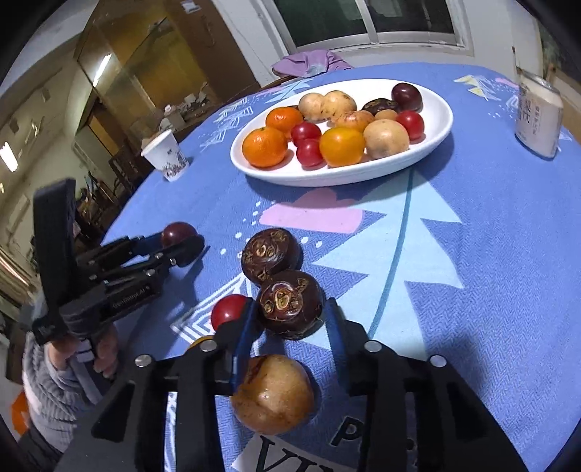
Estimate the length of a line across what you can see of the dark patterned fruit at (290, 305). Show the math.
Physical size ≈ 4.0 cm
Edge pixels: (290, 270), (290, 339)
Apparent size = 339 - 270 = 69 px
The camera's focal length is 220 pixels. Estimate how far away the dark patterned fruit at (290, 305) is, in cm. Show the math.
Distance from the camera = focal length × physical size / apparent size = 220 × 4.0 / 69 = 12.8 cm
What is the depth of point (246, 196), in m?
0.232
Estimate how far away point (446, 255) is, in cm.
11.8
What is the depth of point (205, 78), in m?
0.880
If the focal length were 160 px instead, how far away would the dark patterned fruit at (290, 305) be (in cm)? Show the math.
Distance from the camera = focal length × physical size / apparent size = 160 × 4.0 / 69 = 9.3 cm
